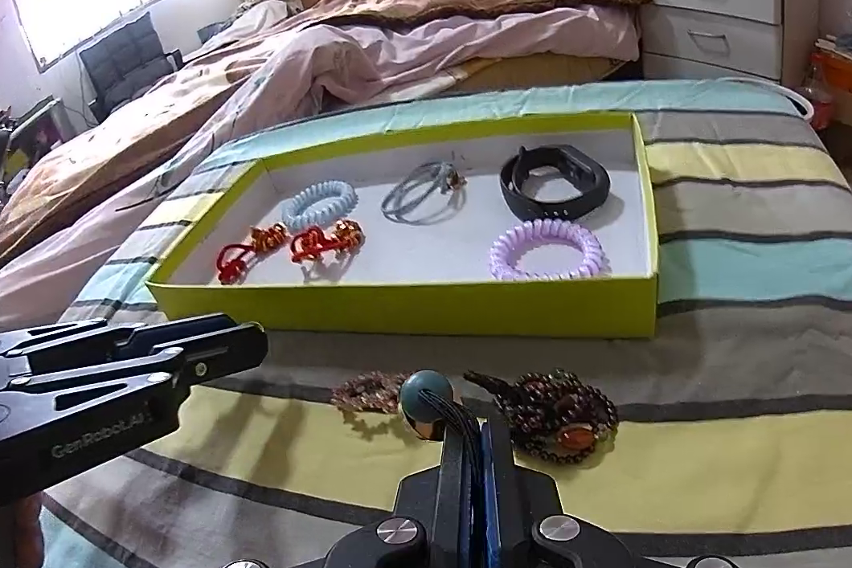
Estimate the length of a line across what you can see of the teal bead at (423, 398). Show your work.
True span: about 1.4 cm
Edge pixels: (410, 418), (440, 373)
Apparent span = sqrt((440 - 410)^2 + (418 - 373)^2) = 54 px
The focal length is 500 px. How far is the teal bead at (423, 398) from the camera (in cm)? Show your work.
Distance = focal length * true span / apparent span = 500 * 1.4 / 54 = 13.0 cm
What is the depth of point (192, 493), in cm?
18.3
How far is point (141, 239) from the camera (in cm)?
38.0
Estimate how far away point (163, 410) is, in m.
0.127
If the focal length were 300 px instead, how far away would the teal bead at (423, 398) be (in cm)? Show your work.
Distance = focal length * true span / apparent span = 300 * 1.4 / 54 = 7.8 cm
